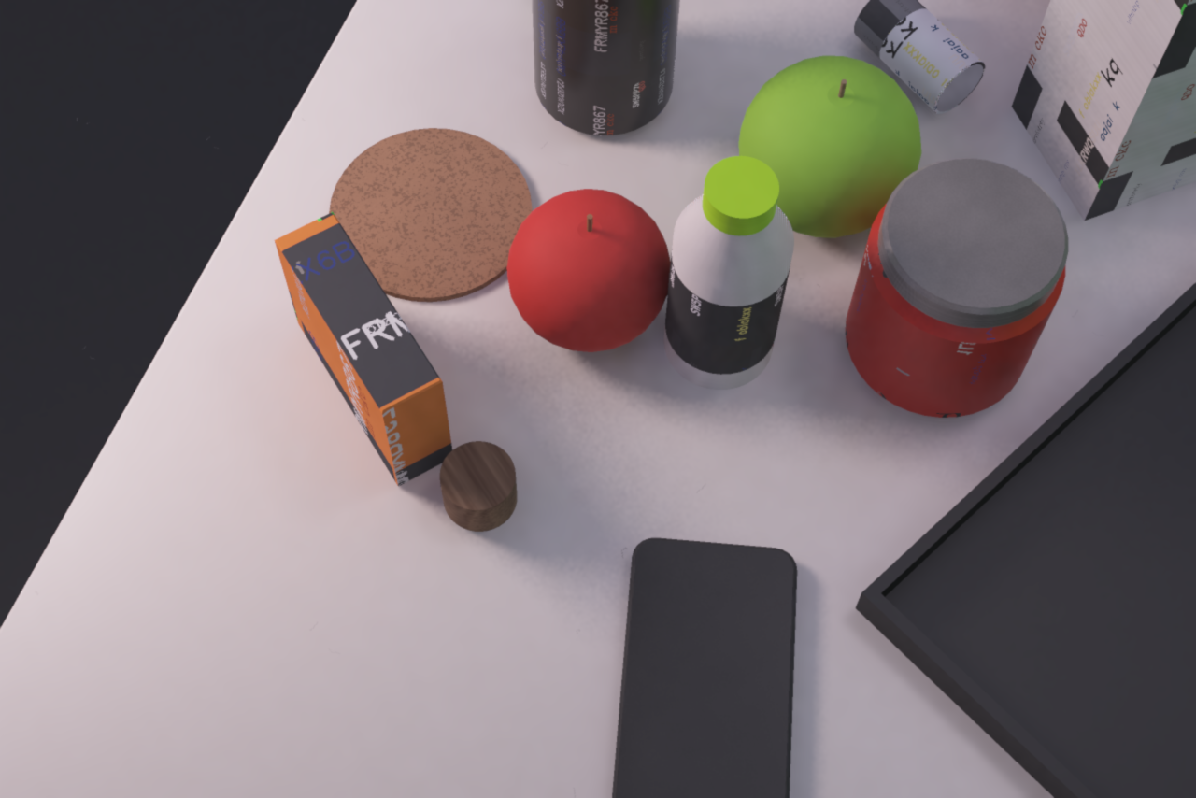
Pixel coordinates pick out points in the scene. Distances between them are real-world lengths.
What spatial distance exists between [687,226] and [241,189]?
1.17 m

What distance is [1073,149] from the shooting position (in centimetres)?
81.4

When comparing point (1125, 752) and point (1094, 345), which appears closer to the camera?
point (1125, 752)

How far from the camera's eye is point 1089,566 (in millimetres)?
743

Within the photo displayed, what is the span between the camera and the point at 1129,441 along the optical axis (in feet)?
2.53

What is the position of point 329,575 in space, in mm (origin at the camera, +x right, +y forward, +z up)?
(-116, 740, -76)

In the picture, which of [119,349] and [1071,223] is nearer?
[1071,223]

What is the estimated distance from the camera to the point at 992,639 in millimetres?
727

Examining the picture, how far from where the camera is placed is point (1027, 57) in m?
0.87

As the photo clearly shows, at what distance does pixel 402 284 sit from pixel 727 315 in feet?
0.55

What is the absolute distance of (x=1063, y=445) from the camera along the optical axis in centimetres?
76.9

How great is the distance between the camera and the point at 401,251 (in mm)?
811

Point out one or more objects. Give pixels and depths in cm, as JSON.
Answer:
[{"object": "jar", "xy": [956, 287], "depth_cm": 70.0}, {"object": "box", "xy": [366, 348], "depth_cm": 70.8}]

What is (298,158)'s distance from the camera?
2.756 feet

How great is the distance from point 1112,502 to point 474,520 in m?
0.28

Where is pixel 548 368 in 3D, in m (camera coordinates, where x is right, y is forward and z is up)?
(-0.023, 0.788, 0.014)

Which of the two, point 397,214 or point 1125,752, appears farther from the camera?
point 397,214

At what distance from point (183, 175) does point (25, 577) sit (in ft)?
1.51
